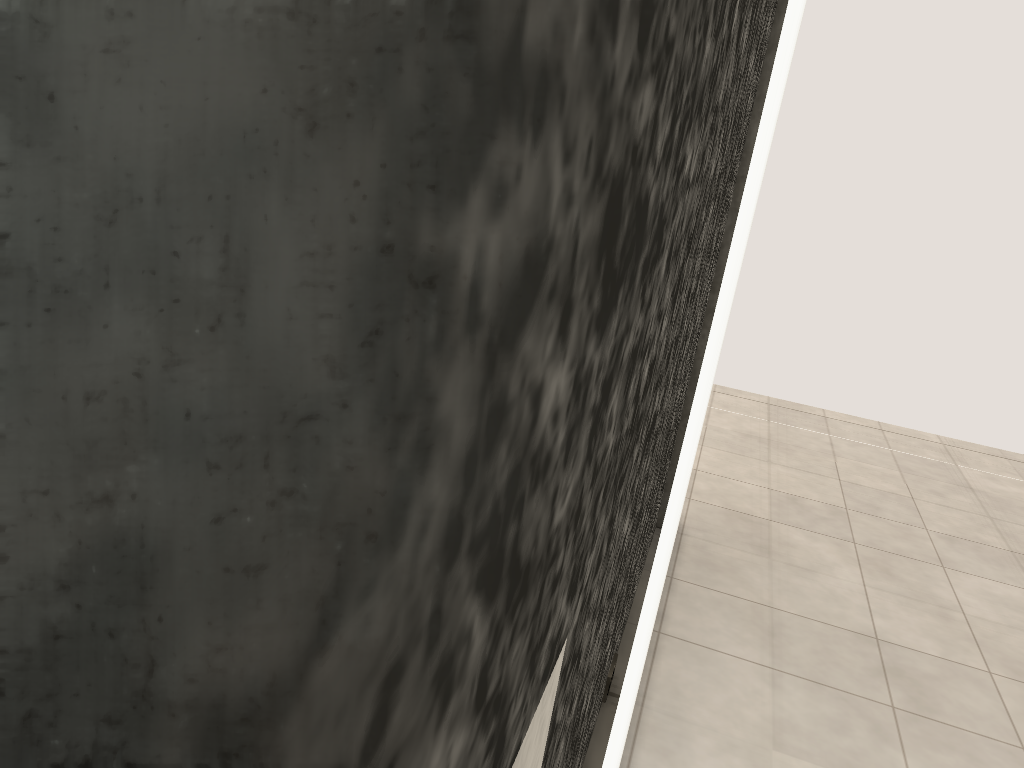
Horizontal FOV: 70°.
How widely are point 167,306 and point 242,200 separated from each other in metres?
0.02

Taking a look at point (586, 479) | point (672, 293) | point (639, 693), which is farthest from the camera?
point (639, 693)

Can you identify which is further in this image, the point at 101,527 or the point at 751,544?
the point at 751,544

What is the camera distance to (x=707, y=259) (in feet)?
5.72

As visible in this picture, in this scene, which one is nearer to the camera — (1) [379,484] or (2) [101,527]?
(2) [101,527]

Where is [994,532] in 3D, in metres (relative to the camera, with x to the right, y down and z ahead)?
(2.065, 0.636, 3.151)

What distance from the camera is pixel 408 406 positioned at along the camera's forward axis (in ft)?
0.69

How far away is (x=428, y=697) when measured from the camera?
303 mm

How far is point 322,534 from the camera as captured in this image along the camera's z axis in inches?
7.01

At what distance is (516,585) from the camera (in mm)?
428

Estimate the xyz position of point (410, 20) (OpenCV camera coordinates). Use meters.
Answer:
(-0.022, -0.079, 0.161)

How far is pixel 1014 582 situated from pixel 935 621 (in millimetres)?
586

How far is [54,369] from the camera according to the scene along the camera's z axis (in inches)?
3.75

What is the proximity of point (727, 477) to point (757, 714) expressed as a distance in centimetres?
150.3

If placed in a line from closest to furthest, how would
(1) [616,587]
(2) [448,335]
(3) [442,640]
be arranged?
1. (2) [448,335]
2. (3) [442,640]
3. (1) [616,587]

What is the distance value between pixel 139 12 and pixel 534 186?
0.634 feet

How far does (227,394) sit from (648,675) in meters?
2.05

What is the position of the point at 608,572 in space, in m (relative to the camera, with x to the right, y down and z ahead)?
(0.141, 0.275, 1.075)

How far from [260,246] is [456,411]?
0.13 metres

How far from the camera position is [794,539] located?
9.298 feet

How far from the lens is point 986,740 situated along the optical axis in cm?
193.0

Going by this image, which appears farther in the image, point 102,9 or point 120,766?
point 120,766

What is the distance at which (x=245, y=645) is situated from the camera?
156 millimetres
